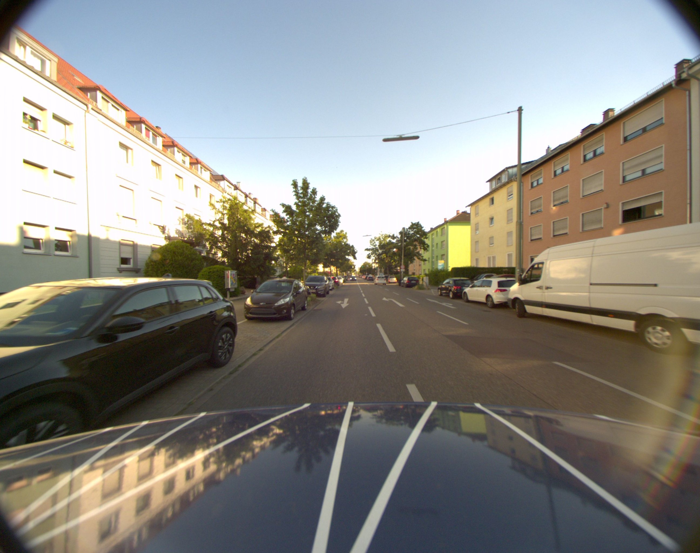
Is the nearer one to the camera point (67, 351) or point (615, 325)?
point (67, 351)

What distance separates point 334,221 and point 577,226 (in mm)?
20672

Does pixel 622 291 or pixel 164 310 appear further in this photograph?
pixel 622 291

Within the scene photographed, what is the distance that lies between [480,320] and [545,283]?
257 cm

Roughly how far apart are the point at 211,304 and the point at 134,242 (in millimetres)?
17221

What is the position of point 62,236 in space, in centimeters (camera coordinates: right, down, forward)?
(-1460, -218, 1242)

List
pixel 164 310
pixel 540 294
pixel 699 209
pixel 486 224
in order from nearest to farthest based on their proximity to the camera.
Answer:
pixel 164 310, pixel 540 294, pixel 699 209, pixel 486 224

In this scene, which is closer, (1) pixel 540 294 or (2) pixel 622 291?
(2) pixel 622 291

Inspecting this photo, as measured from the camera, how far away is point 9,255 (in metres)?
10.3

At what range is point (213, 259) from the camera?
2189 cm

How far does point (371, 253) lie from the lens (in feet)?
176

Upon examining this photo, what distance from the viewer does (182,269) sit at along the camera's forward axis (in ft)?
51.7

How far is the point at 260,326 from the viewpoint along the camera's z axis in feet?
27.4

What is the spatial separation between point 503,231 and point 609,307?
28320mm

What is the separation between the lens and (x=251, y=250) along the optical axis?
72.8ft

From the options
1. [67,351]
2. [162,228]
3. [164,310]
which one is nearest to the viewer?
[67,351]

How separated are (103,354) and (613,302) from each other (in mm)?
9336

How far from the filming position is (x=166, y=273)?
602 inches

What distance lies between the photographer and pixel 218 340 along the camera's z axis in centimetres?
414

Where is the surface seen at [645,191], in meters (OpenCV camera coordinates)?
(18.56, -5.54, 15.52)

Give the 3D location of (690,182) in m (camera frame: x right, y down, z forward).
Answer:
(18.51, -5.30, 13.43)

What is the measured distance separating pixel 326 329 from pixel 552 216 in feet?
84.4

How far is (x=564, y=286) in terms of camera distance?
728 centimetres
